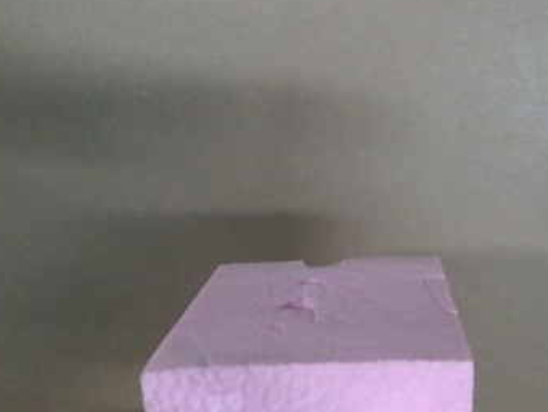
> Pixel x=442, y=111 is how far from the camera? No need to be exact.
23 cm
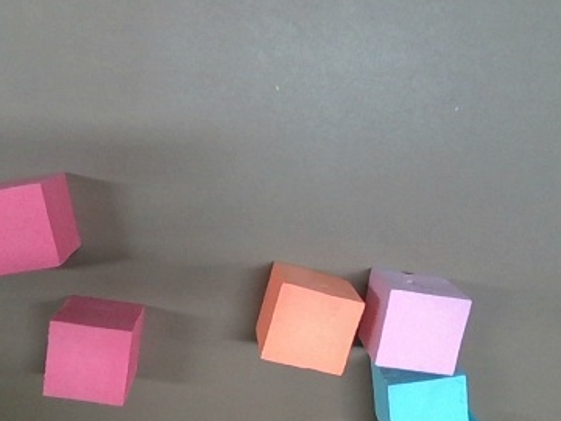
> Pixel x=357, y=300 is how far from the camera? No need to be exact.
43 cm
